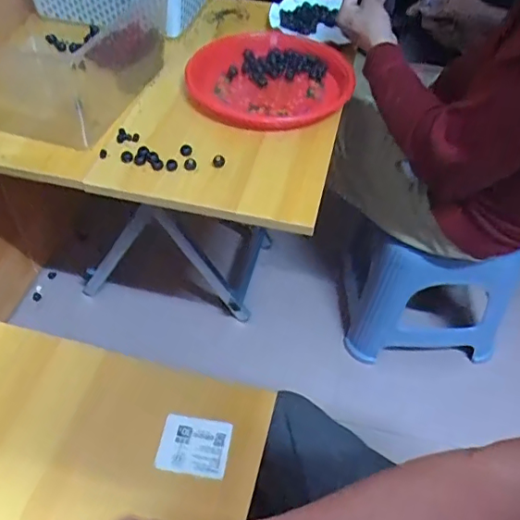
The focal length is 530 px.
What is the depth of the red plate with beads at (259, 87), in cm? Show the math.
Edges: (184, 81), (354, 81)
Actual size ≈ 26.3 cm
Size in the image = 354 − 184 = 170 px
Depth = focal length × actual size ÷ size in the image = 530 × 26.3 ÷ 170 = 82.0 cm
